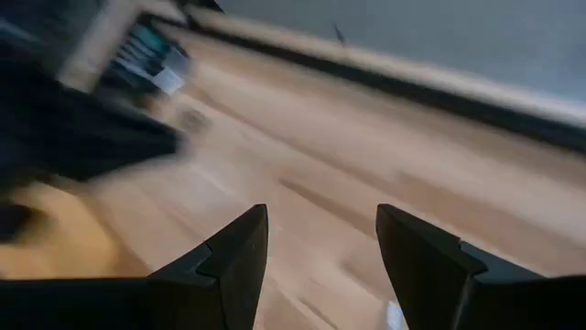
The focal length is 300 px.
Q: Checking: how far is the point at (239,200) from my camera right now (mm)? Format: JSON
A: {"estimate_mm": 365}
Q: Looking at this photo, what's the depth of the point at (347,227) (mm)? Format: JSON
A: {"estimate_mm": 301}
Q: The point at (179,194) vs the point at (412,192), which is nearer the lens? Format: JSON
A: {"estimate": "point at (412,192)"}
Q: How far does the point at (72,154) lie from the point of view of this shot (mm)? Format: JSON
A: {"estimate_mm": 202}
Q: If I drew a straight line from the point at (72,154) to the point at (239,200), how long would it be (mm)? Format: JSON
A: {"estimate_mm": 189}
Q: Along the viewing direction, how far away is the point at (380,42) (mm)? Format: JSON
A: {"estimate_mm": 1359}
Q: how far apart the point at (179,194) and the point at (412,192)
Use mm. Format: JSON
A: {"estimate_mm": 299}
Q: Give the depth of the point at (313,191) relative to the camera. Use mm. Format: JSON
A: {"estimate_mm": 329}
